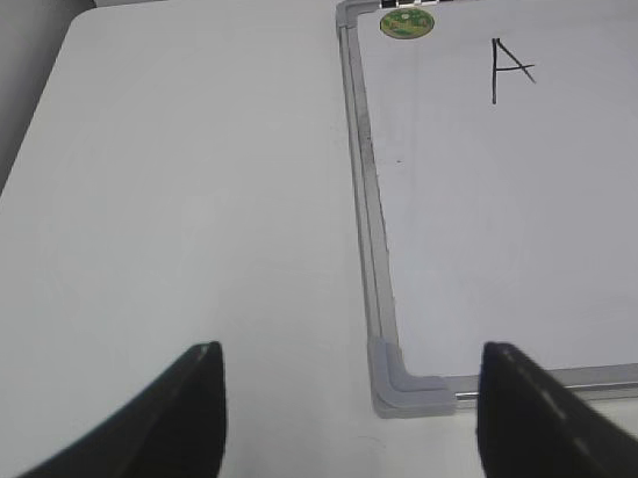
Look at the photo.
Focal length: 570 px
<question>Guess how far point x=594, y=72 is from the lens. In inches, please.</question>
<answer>Estimated at 19.9 inches.</answer>
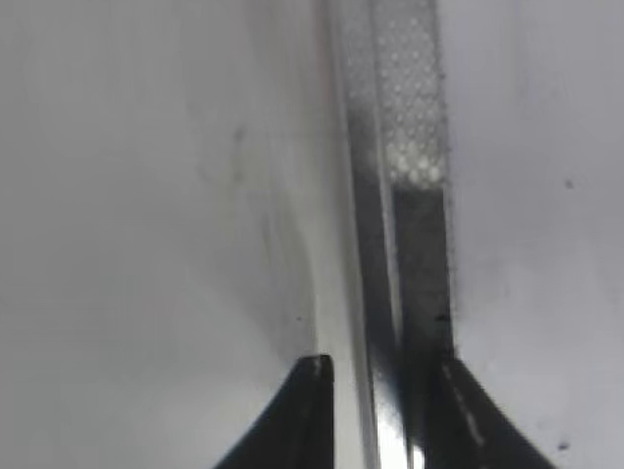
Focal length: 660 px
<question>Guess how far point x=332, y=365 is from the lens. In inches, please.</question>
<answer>Estimated at 4.6 inches.</answer>
